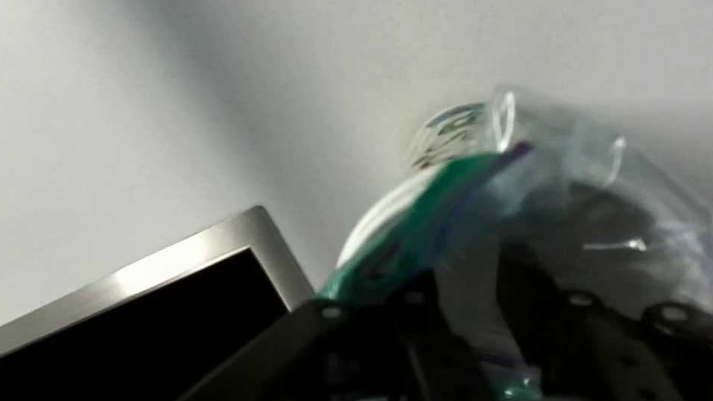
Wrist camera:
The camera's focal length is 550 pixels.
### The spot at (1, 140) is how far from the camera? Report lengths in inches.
about 11.4 inches

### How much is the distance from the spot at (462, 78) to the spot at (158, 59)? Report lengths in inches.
about 5.4 inches

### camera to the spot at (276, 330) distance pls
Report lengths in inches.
about 4.5 inches

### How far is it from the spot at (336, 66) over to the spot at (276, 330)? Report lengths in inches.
about 6.0 inches

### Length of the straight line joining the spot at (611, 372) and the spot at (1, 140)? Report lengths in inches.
about 12.1 inches

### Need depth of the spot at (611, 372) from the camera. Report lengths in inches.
about 3.6 inches

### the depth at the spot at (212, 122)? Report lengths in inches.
about 10.3 inches

